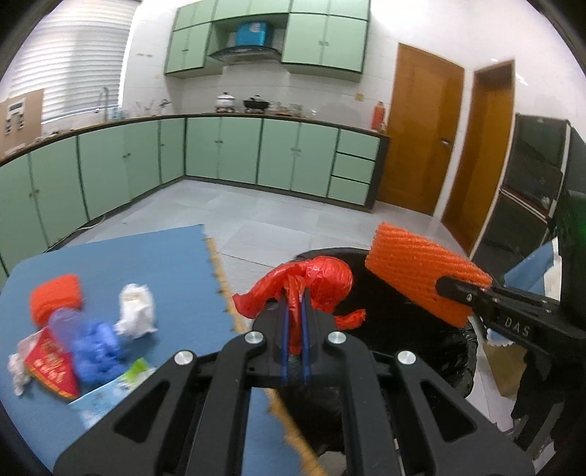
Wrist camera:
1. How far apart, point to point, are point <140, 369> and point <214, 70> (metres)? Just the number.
2.91
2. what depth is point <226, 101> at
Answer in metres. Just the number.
2.03
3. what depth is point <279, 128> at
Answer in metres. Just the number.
1.88
